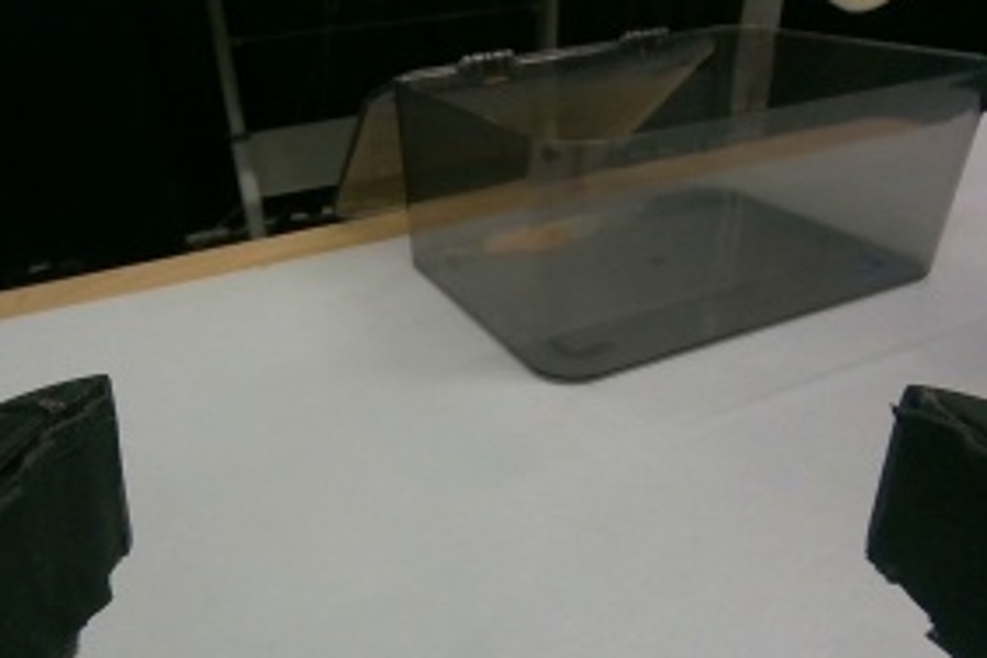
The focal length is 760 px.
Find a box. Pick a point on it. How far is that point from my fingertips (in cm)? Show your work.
Where the fingertips would meet: pixel (491, 432), depth ≈ 11.4 cm
Box: pixel (701, 225), depth ≈ 29.6 cm
Forward = object depth - fingertip depth = 29.6 - 11.4 = 18.2 cm
Right of the fingertips ≈ 9.8 cm
Down from the fingertips ≈ -6.9 cm
Total distance = √(forward² + right² + down²) = √(18.2² + 9.8² + (-6.9)²) = 21.8 cm
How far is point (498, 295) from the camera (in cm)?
33.0
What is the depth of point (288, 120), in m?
1.79
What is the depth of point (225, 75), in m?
1.57
